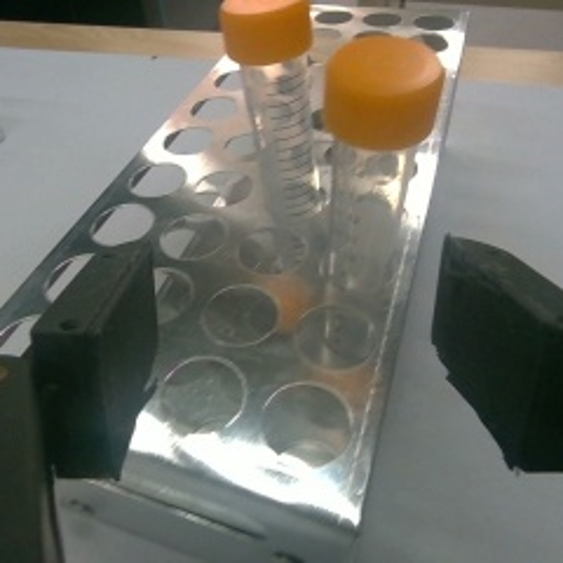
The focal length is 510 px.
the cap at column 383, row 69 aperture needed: 1.9 cm
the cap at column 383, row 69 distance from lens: 8.7 cm
